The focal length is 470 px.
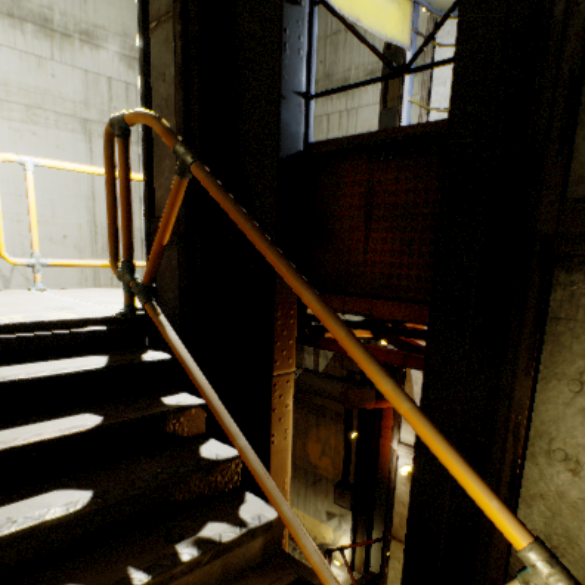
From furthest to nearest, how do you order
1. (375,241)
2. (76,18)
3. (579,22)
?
(76,18) > (375,241) > (579,22)

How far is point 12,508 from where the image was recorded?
83.5 inches

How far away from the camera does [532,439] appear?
1.88 meters

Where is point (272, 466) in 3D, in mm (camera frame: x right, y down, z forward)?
(-155, 1389, 3589)

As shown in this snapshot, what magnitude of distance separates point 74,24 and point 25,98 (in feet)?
5.43

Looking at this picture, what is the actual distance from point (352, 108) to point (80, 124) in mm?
5458

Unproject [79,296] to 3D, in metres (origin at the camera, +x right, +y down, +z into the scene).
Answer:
(-2.11, 0.08, 4.82)

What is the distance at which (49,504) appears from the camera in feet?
7.11

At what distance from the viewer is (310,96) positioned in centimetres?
372

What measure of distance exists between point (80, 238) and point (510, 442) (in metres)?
9.16

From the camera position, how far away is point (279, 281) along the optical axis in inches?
138

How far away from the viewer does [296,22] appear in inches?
135

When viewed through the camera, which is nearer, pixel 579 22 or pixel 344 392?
pixel 579 22

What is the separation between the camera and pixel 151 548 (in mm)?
2200

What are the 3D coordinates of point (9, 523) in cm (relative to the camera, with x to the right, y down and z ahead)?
(-125, 103, 200)

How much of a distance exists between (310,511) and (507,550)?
442 inches

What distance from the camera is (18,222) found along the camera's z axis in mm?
8701

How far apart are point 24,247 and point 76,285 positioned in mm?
1085

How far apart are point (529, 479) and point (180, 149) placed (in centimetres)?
247

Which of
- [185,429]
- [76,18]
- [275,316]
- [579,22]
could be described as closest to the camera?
[579,22]

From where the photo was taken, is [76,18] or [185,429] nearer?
[185,429]

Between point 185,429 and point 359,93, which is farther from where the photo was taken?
point 359,93

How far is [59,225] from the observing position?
9178 mm
